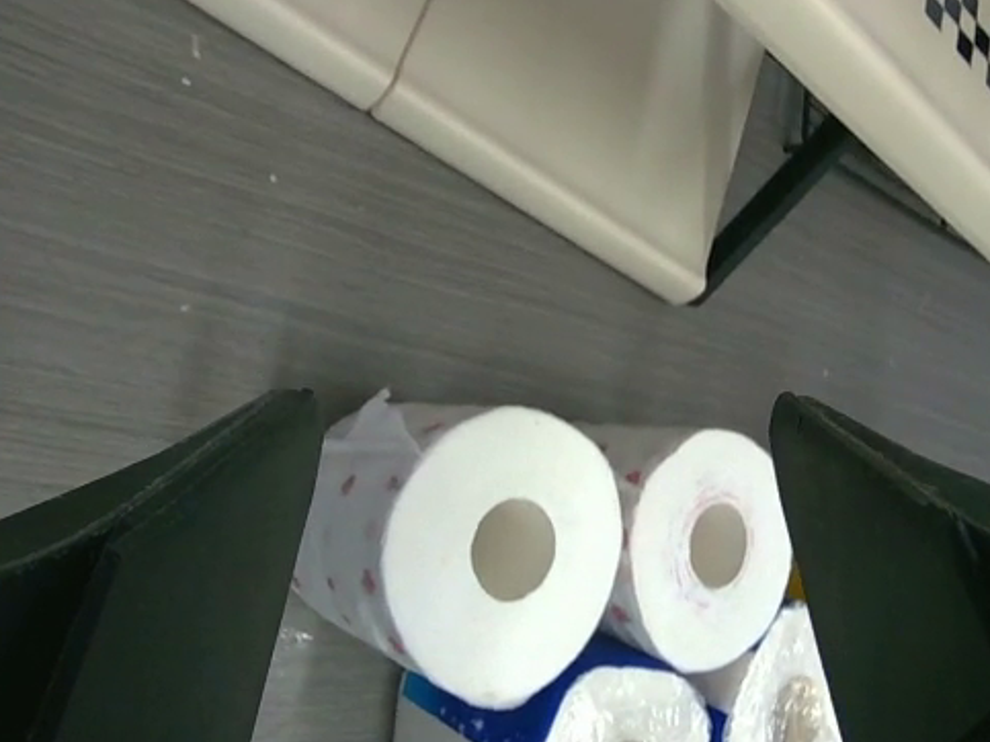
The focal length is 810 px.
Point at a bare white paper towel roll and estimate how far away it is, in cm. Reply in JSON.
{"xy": [708, 546], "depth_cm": 36.9}
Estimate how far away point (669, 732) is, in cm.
34.8
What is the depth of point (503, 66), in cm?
43.3
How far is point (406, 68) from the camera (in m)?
0.397
